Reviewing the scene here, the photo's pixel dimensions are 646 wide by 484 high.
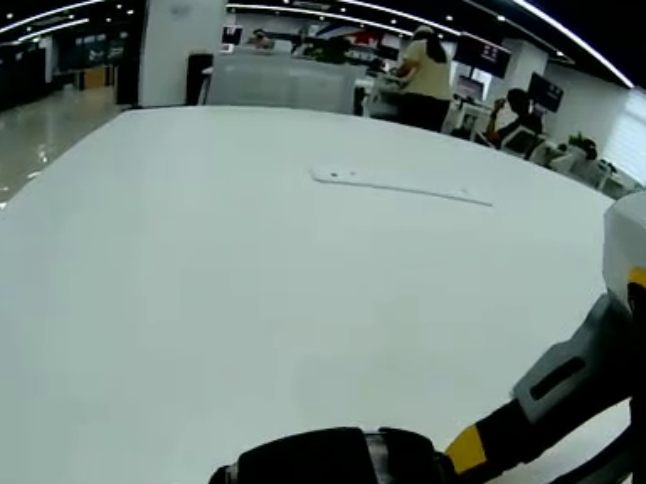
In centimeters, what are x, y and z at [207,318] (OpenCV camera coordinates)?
(-8.0, 5.0, 23.4)

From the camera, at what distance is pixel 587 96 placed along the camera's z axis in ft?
15.99

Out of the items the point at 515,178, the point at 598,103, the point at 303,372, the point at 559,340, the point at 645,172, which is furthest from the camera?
the point at 598,103

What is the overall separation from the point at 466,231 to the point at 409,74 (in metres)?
3.10

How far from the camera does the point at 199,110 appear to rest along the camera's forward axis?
0.86 metres

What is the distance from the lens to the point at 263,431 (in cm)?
16.7

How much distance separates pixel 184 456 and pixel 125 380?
0.209 ft

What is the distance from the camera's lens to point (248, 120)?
78.3 centimetres

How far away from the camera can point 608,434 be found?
17.8 centimetres

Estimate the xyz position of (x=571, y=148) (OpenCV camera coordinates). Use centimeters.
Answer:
(270.3, -122.7, 325.0)

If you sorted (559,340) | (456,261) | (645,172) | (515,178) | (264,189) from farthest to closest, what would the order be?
(645,172) → (515,178) → (264,189) → (456,261) → (559,340)

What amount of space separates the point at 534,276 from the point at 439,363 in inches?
8.83

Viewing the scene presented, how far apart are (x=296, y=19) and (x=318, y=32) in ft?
1.67

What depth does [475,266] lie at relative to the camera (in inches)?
14.03

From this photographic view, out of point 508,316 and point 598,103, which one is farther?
point 598,103

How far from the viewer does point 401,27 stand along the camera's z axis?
5.86 meters

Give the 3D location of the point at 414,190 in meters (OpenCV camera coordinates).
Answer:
(0.135, -0.080, 0.524)

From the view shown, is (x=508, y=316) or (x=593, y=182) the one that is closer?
(x=508, y=316)

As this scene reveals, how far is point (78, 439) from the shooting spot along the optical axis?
13.9 cm

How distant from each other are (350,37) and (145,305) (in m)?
7.00

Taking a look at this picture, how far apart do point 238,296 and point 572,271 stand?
0.43 metres

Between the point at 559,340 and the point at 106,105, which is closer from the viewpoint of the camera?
the point at 559,340

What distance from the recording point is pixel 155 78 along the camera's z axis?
4.87 meters
